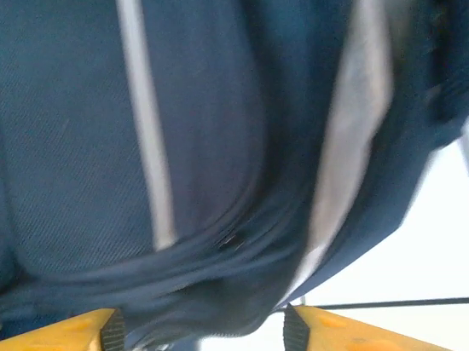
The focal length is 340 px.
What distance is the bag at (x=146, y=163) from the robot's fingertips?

roughly 9.0 cm

